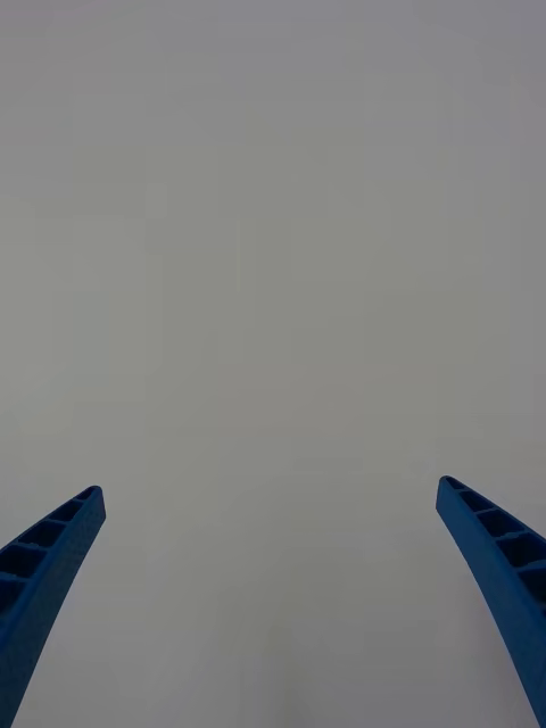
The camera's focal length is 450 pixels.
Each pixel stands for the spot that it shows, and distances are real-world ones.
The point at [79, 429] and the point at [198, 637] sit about 18 centimetres from each other.
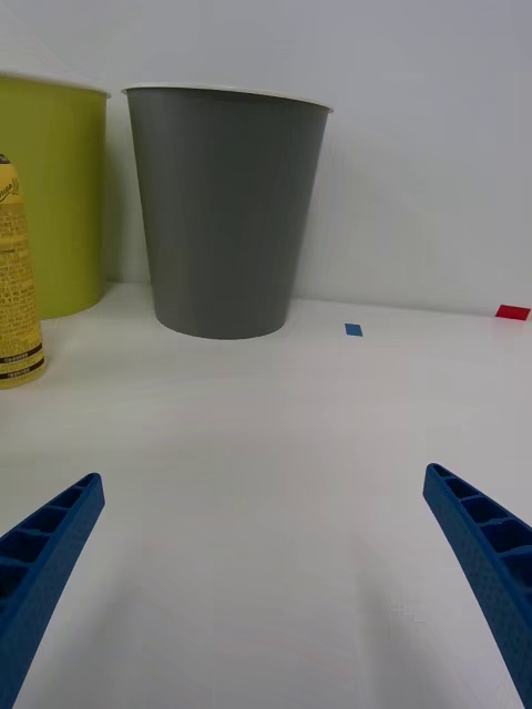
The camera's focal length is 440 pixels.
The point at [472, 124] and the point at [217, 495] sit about 53 centimetres from each other.
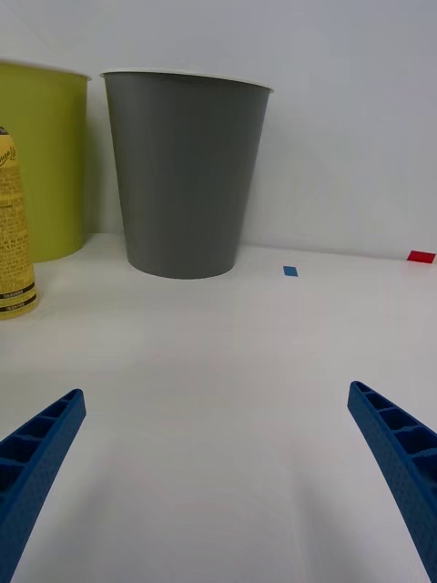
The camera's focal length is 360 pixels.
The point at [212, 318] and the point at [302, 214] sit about 31 centimetres from each other.
